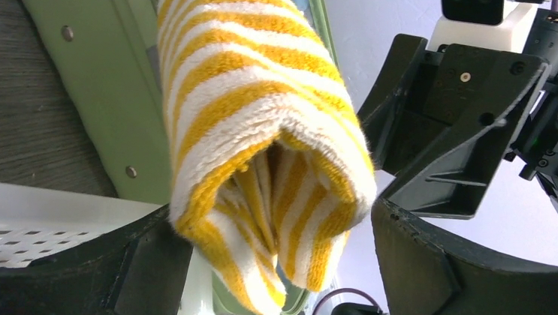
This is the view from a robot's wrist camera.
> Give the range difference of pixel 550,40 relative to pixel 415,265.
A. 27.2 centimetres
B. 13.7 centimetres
B
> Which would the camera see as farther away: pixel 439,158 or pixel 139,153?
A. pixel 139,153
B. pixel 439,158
A
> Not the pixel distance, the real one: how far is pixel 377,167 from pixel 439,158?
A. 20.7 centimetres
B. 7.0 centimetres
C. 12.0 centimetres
B
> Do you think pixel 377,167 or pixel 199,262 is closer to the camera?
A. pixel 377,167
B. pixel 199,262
B
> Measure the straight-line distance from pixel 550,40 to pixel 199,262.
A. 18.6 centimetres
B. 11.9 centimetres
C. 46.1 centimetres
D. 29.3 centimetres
D
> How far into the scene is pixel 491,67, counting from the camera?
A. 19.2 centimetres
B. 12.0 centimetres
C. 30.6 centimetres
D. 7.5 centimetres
A
